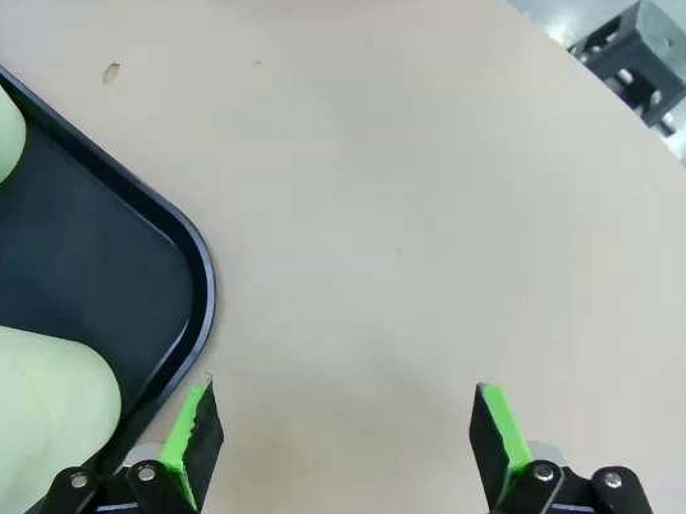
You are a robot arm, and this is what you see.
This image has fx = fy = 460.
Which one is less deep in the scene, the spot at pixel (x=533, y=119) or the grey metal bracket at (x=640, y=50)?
The closer one is the spot at pixel (x=533, y=119).
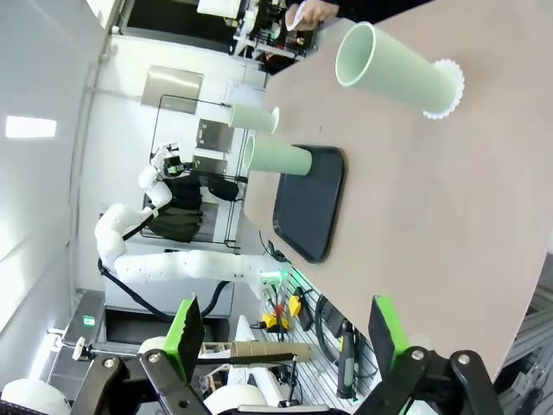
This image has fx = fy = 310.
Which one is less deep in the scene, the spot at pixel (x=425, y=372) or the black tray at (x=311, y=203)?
The closer one is the spot at pixel (x=425, y=372).
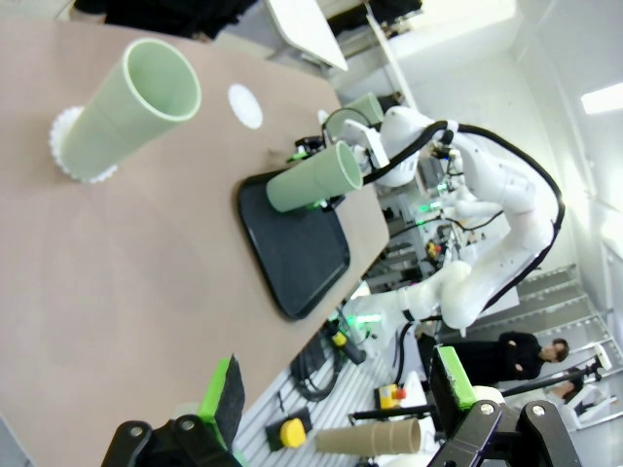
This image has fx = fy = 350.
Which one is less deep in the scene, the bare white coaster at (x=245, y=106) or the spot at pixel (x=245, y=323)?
The closer one is the spot at pixel (x=245, y=323).
